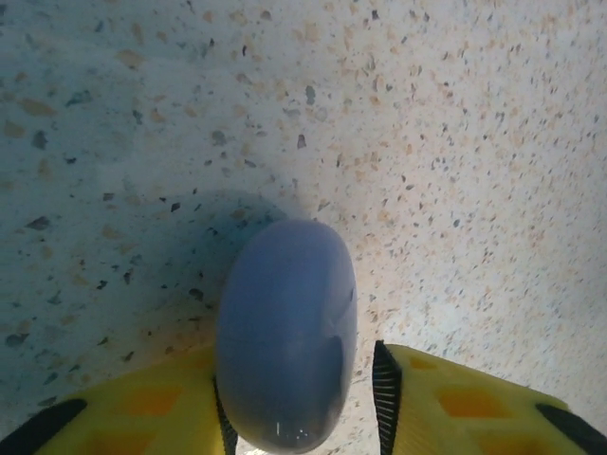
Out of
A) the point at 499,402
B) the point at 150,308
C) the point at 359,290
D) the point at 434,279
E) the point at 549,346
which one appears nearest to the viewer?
the point at 499,402

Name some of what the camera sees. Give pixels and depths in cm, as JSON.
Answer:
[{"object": "closed purple charging case", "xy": [286, 332], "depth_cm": 6.3}]

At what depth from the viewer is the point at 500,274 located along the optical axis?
166mm

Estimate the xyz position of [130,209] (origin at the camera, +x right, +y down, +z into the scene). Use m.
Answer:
(-0.037, -0.004, 0.078)

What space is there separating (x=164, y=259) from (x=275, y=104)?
0.148ft

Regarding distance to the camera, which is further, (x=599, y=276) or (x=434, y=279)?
(x=599, y=276)

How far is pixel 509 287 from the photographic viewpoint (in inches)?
6.83

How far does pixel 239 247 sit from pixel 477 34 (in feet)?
0.348

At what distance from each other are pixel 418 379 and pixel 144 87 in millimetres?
78

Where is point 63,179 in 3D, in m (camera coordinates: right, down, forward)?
(-0.046, -0.009, 0.071)

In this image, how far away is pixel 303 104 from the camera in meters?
0.094

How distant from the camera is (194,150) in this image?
0.270ft

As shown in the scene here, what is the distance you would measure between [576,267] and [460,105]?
0.486 ft

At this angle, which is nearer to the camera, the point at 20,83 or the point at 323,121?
the point at 20,83

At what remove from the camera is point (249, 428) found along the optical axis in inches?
2.65

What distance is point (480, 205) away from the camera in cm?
14.6

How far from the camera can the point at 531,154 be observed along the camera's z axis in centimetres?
15.8

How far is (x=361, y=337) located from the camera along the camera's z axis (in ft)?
0.414
